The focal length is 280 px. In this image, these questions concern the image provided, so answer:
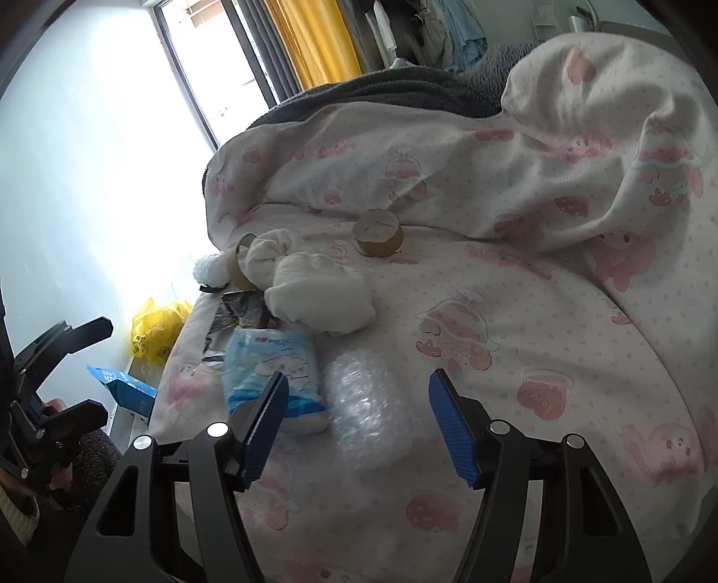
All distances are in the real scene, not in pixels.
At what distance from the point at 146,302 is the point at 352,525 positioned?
124.2 centimetres

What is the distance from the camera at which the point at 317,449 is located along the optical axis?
132mm

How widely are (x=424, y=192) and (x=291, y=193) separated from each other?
20.7 centimetres

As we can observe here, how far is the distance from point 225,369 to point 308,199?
278mm

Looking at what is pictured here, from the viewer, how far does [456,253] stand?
22.5cm

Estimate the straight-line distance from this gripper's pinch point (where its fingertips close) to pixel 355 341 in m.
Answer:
0.052

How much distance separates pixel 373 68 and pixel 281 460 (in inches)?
78.11

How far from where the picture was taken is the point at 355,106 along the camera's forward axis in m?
0.312

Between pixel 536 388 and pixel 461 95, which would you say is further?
pixel 461 95

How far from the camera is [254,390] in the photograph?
128mm

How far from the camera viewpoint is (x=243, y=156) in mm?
354

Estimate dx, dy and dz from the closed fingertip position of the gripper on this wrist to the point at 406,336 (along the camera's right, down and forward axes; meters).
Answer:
(0.028, -0.016, 0.035)

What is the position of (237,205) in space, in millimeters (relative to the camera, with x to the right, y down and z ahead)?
(-207, -167, 422)

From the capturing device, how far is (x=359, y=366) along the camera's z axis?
16.1cm

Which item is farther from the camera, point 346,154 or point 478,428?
point 346,154

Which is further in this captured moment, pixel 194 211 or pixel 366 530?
pixel 194 211

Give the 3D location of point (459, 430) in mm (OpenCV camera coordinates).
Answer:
(33, 41, 78)

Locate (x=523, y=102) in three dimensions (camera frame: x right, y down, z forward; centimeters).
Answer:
(14.9, -18.0, 16.5)

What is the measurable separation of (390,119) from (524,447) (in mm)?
364

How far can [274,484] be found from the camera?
0.120 m

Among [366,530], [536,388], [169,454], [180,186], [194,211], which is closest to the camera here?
[169,454]

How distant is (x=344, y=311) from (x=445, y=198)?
148 millimetres

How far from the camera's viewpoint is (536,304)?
0.521ft

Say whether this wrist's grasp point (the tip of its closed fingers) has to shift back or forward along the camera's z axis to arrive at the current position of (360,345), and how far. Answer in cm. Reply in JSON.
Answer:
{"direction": "forward", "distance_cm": 4.6}

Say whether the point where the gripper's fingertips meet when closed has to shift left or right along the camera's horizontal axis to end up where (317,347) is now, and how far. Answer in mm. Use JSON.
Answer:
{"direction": "left", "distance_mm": 29}

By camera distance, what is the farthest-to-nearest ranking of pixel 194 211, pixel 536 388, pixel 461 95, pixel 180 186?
1. pixel 194 211
2. pixel 180 186
3. pixel 461 95
4. pixel 536 388

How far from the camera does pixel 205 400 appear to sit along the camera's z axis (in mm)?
174
